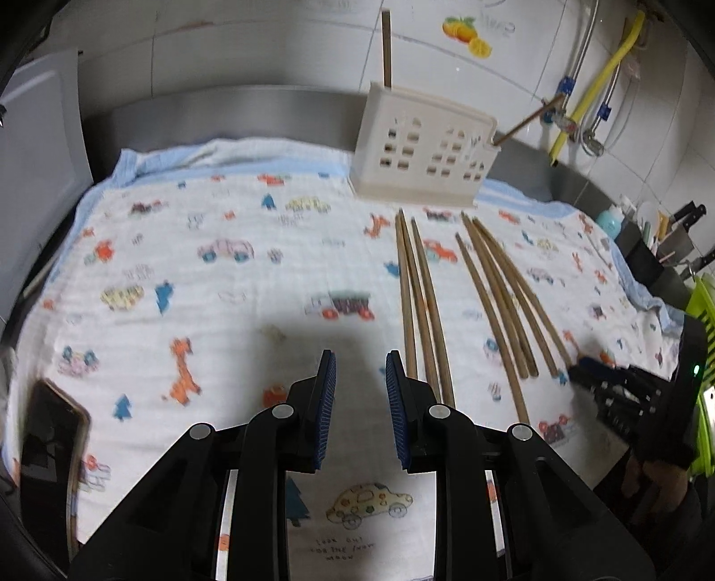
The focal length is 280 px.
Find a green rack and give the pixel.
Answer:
(702, 313)

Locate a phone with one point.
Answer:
(49,443)

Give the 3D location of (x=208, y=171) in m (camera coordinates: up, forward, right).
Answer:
(0.161, 0.310, -0.208)

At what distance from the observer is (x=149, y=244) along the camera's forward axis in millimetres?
212

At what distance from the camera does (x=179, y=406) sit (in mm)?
136

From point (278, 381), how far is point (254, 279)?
90mm

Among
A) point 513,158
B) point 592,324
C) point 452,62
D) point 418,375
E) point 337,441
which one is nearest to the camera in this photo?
point 337,441

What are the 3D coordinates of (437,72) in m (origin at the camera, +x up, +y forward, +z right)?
(0.346, 0.325, 0.122)

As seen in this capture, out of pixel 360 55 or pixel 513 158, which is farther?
pixel 513 158

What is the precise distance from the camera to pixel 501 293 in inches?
10.58

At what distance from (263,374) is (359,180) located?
0.252 metres

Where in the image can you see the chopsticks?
(421, 305)

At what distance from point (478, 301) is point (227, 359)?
227 millimetres

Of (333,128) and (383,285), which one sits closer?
(383,285)

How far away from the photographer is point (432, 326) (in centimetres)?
22.3

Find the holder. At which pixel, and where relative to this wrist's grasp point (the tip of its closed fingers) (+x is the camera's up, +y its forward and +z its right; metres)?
[420,152], offset (0.196, 0.160, 0.071)

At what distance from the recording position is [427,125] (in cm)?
26.2

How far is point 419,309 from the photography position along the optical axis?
9.06 inches

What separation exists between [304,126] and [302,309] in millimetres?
290

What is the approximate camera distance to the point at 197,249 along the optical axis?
22.2 centimetres

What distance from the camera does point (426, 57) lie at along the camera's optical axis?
0.995 ft
